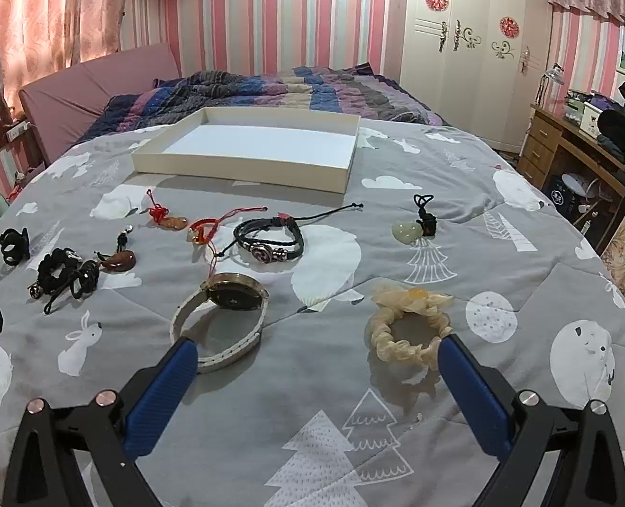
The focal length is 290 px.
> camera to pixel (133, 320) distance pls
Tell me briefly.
Depth: 8.0 inches.
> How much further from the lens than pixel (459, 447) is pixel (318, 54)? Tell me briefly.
Around 91.0 inches deeper.
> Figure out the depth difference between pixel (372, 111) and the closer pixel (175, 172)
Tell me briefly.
35.6 inches.
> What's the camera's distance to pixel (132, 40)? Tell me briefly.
I'd estimate 67.1 inches.
